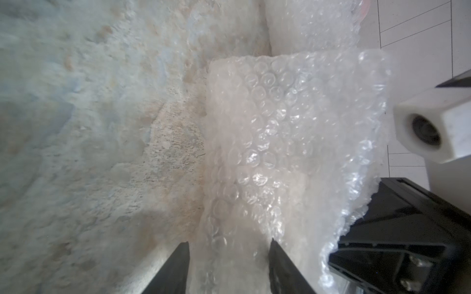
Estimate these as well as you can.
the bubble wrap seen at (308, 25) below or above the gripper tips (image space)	above
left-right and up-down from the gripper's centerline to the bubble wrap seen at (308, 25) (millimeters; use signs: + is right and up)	(68, 115)
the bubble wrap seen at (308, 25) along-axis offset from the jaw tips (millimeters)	115
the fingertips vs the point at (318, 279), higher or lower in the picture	higher
